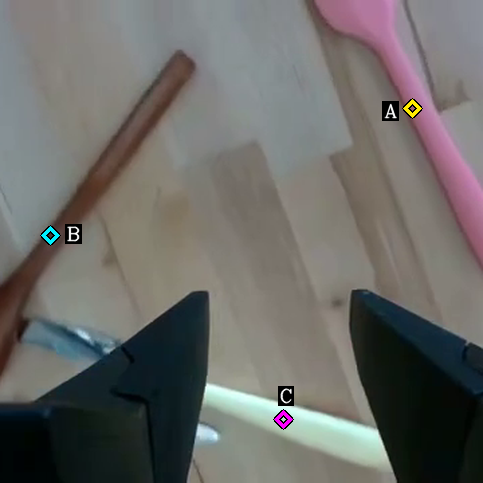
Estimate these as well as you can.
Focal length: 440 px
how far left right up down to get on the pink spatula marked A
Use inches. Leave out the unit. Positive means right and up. (2.7, 1.6)
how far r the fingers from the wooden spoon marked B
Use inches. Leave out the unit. 6.2
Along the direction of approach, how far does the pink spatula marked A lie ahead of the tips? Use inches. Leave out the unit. 5.0
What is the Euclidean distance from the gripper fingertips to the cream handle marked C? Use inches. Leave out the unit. 5.6
